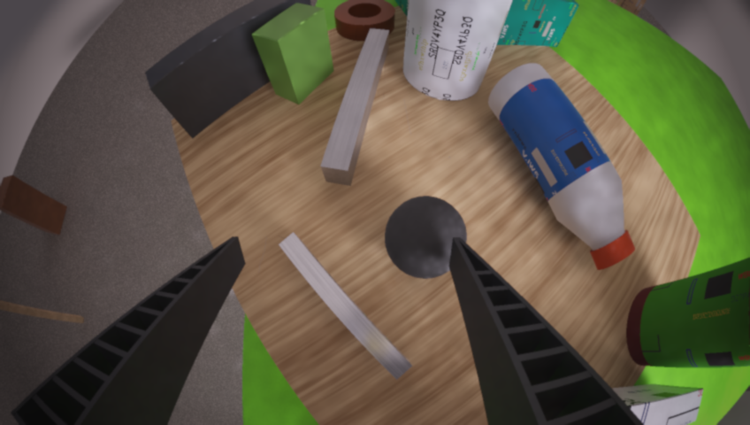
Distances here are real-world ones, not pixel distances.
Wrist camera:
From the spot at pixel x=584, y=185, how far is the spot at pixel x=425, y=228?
Around 9.8 centimetres
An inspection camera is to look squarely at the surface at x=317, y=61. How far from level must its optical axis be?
Around 0 deg
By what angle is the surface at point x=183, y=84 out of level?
Around 90 deg
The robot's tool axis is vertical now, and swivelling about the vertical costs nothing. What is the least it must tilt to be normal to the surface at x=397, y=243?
Around 53 deg
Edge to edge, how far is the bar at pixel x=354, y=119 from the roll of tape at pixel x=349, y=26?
Around 0.9 centimetres
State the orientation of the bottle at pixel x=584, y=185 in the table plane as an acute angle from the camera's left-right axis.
Around 69 deg
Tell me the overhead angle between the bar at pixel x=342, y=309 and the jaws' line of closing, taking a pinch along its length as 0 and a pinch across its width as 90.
Around 48 deg
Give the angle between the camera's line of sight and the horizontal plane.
Around 70 deg
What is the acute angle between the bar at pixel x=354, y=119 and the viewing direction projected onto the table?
Around 12 deg
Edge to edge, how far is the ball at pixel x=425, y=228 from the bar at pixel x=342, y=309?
Around 2.9 centimetres
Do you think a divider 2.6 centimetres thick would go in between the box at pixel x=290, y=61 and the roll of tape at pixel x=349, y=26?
Yes
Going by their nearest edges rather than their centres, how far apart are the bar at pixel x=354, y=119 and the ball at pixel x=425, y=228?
Around 3.6 centimetres
